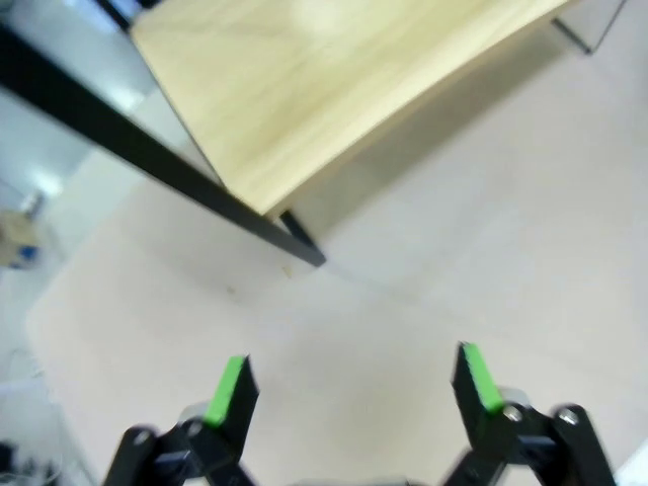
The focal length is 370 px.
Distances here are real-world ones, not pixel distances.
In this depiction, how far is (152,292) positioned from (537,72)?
1.600ft

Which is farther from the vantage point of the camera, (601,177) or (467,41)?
(601,177)

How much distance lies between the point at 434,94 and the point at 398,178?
0.16m

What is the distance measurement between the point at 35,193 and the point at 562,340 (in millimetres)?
2277

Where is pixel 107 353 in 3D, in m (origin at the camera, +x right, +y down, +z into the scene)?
(-0.252, 0.122, 0.364)

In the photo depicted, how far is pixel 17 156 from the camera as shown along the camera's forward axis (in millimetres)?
1353

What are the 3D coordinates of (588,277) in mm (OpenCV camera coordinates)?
(258, 28, 292)

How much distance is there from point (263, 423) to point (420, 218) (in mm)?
248

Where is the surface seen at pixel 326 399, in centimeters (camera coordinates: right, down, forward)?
(0.2, 14.0, 32.1)

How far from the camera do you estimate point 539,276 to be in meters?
0.30

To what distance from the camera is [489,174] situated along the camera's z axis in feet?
1.06

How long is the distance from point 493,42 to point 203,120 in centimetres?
17.3

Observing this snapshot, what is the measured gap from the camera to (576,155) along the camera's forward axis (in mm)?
308

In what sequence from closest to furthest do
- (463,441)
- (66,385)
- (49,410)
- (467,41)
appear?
(467,41)
(463,441)
(66,385)
(49,410)

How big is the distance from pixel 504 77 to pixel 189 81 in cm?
31.8

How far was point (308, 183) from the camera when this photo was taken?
181 mm

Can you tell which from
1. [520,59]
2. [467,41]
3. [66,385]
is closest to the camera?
[467,41]

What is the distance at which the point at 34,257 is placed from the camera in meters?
1.54

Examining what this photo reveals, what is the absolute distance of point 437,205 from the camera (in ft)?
1.07

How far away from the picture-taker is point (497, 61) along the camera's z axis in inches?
13.24

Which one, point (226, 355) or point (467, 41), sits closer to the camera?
point (467, 41)

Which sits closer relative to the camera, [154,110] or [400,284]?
[400,284]

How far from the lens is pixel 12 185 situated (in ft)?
4.68
